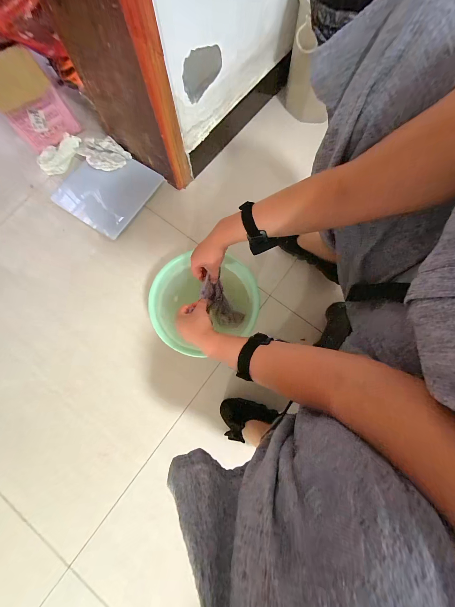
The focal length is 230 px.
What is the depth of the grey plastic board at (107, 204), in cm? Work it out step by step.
Opposite edges: (133, 159), (82, 221)
True size: about 25.5 cm
Size in pixels = sqrt((133 - 82)^2 + (221 - 159)^2) = 80 px
Distance from the camera = focal length * true size / size in pixels = 230 * 25.5 / 80 = 73.3 cm
